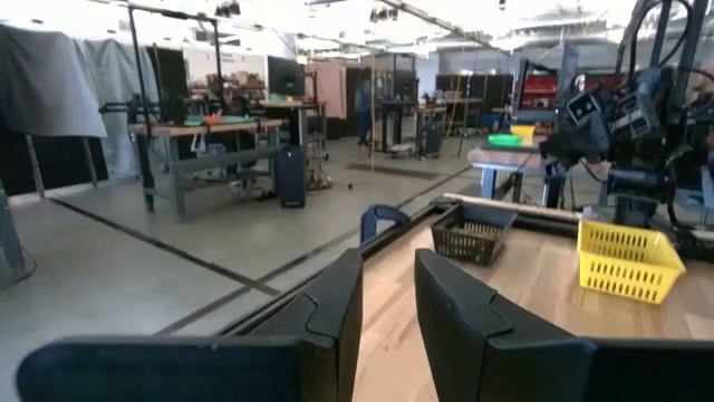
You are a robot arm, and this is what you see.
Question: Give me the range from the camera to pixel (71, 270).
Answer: 2.39 m

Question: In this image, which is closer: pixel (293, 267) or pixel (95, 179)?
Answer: pixel (293, 267)

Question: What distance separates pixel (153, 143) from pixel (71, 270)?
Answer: 1.65 m

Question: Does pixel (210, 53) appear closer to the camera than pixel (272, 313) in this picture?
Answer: no

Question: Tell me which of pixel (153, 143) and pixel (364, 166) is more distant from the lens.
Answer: pixel (364, 166)

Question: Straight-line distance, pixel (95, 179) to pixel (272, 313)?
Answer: 4.99 m

